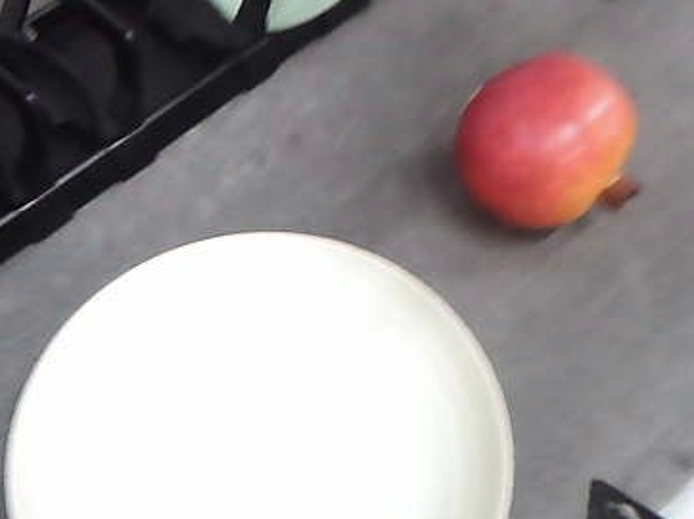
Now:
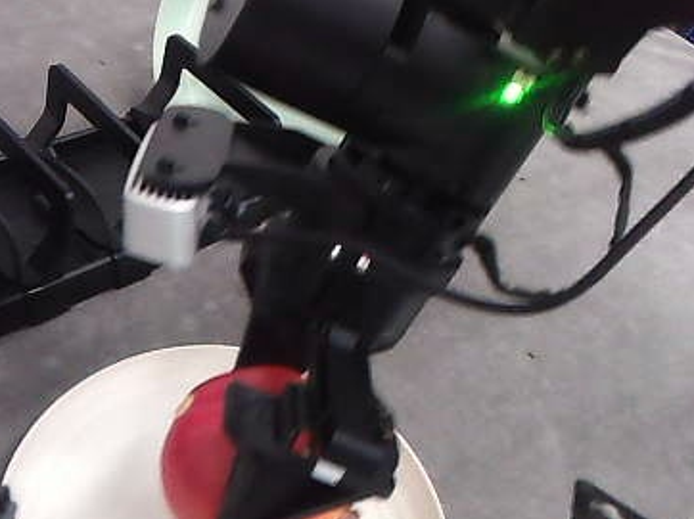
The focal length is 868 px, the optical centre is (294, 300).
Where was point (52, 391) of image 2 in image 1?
[64, 315]
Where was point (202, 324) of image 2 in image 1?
[220, 206]
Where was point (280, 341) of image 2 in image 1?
moved
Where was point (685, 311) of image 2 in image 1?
out of view
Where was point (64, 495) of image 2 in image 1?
[84, 429]
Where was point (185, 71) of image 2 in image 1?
out of view
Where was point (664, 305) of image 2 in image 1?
out of view
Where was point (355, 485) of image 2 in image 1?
moved
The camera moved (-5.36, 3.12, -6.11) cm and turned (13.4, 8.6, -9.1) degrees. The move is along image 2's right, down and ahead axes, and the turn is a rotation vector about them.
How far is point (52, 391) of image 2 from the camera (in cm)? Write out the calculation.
In image 1: (64, 315)
Lens distortion: small
With the camera's turn undone = (64, 315) rotated by (-13.4, -8.6, 9.1) degrees = (-107, 477)
Parallax in x = -107 - 52 = -159 px
Pixels from centre = -107 - 294 = -401 px
Depth = (focal length * move right - pixels from centre * move ahead) / parallax = (868 * (-5.36) - (-401) * (-6.11)) / (-159) = (-4652.48 - 2450.11) / (-159) = -7102.59 / (-159) = 44.7 cm
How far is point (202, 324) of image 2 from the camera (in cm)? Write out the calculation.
In image 1: (220, 206)
Lens distortion: small
With the camera's turn undone = (220, 206) rotated by (-13.4, -8.6, 9.1) degrees = (86, 388)
Parallax in x = 86 - 202 = -116 px
Pixels from centre = 86 - 294 = -208 px
Depth = (focal length * move right - pixels from centre * move ahead) / parallax = (868 * (-5.36) - (-208) * (-6.11)) / (-116) = (-4652.48 - 1270.88) / (-116) = -5923.36 / (-116) = 51.1 cm
